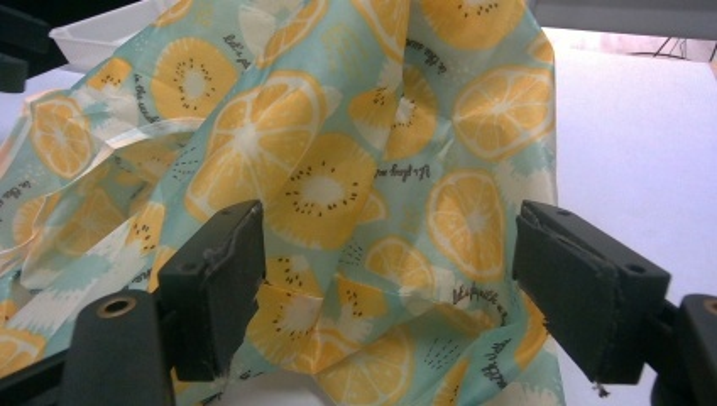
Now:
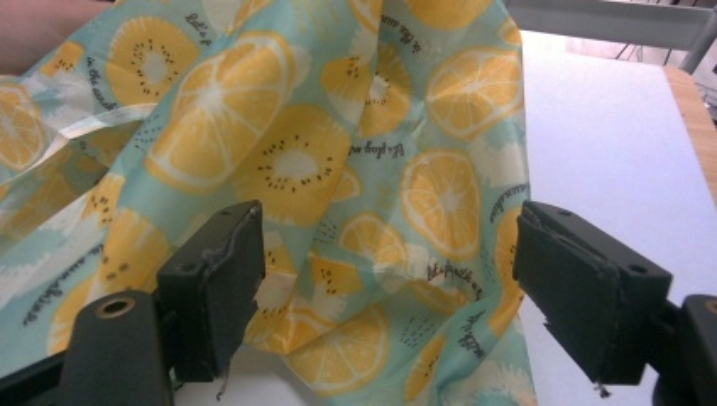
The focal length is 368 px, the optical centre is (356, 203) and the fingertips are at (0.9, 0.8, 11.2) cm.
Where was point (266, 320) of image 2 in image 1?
[293, 342]
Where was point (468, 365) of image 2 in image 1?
[488, 394]
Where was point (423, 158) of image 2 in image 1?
[450, 178]
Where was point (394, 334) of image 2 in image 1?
[419, 355]
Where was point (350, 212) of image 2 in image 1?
[376, 235]
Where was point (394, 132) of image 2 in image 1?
[421, 154]
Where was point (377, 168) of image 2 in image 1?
[403, 191]
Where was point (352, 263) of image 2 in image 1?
[378, 285]
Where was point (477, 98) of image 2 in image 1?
[504, 121]
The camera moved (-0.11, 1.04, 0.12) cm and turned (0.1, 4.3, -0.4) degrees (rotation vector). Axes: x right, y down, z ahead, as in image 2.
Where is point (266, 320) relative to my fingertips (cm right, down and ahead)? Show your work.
In image 1: (293, 342)
Lens distortion: small
With the camera's turn undone = (293, 342) rotated by (-0.1, -4.3, 0.4) degrees = (263, 344)
Disparity in y = 344 - 320 = 24 px
Pixels from centre = 344 - 203 = 141 px
Depth = (focal length * move down - pixels from centre * move ahead) / disparity = (368 * 1.04 - 141 * 0.12) / 24 = (382.72 - 16.92) / 24 = 365.8 / 24 = 15.2 cm
Right of the camera = (x - centre x) * depth / focal length = (266 - 356) * 15.2 / 368 = -3.7 cm
Down from the camera = (y - centre y) * depth / focal length = (320 - 203) * 15.2 / 368 = 4.8 cm
From the fingertips = (right, down, depth) - fingertips = (-3.7, 4.8, 15.2) - (0.9, 0.8, 11.2) = (-4.6, 4.0, 4.0) cm
Would closing now pinch that exact spot? no
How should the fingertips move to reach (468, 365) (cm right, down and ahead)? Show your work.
In image 1: (488, 394)
Lens distortion: small
With the camera's turn undone = (488, 394) rotated by (-0.1, -4.3, 0.4) degrees = (456, 391)
Disparity in y = 391 - 365 = 26 px
Pixels from centre = 391 - 203 = 188 px
Depth = (focal length * move down - pixels from centre * move ahead) / disparity = (368 * 1.04 - 188 * 0.12) / 26 = (382.72 - 22.56) / 26 = 360.16 / 26 = 13.9 cm
Right of the camera = (x - centre x) * depth / focal length = (468 - 356) * 13.9 / 368 = 4.2 cm
Down from the camera = (y - centre y) * depth / focal length = (365 - 203) * 13.9 / 368 = 6.1 cm
From the fingertips = (right, down, depth) - fingertips = (4.2, 6.1, 13.9) - (0.9, 0.8, 11.2) = (3.3, 5.3, 2.7) cm
Would closing now pinch that exact spot? no
